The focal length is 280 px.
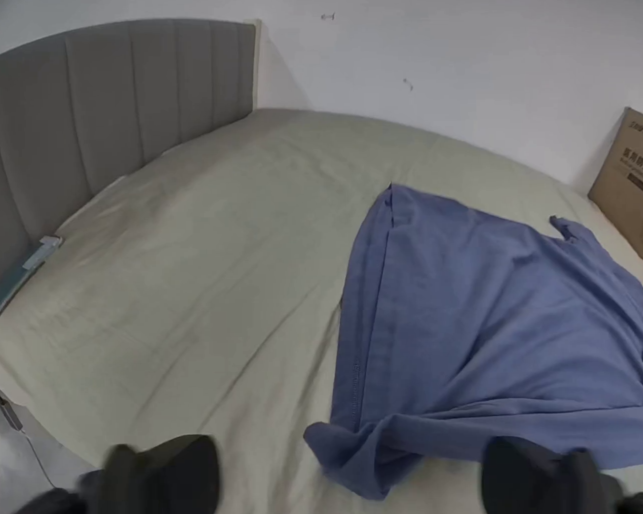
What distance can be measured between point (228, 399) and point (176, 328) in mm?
90

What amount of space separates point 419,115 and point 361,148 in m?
0.517

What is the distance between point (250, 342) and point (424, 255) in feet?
0.747

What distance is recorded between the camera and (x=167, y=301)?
260 millimetres

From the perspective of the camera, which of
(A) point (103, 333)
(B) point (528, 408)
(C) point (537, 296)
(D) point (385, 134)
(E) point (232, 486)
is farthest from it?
(D) point (385, 134)

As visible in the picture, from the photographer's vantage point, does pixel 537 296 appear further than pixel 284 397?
Yes

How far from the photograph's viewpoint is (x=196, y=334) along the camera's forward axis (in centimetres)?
23.2

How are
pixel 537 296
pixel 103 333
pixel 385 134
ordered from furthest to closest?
pixel 385 134 → pixel 537 296 → pixel 103 333

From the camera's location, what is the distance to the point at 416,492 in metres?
0.136

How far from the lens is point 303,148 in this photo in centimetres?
64.0

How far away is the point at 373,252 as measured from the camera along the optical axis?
33.8 cm

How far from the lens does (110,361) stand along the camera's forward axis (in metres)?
0.201

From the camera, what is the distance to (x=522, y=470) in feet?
0.170

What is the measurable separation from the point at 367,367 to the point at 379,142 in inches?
26.63

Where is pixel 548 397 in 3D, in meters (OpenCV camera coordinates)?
(0.212, 0.123, 0.184)

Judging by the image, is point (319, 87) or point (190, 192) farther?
point (319, 87)

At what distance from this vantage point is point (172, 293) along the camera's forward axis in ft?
0.883

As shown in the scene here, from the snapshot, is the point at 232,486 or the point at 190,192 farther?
the point at 190,192

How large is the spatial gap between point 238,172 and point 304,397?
43.6cm

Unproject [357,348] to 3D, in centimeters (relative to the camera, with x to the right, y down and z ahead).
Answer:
(3.0, 7.7, 23.0)

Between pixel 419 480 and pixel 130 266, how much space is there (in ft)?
1.207

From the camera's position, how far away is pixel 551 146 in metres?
0.881

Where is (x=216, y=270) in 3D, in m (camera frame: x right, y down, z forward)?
(-0.115, 0.011, 0.299)
